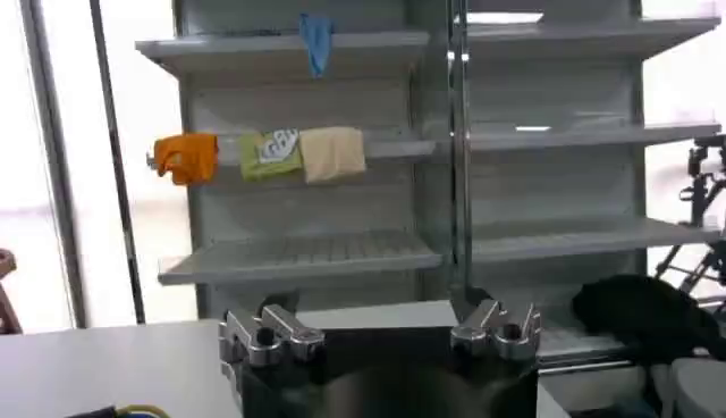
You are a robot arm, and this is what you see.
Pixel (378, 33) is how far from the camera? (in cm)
117.9 centimetres

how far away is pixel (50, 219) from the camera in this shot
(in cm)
175.7 centimetres

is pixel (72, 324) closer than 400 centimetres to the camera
yes

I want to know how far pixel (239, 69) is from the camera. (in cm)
138.4 centimetres

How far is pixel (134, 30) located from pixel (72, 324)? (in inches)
55.5 inches

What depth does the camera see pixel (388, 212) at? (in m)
1.578 metres

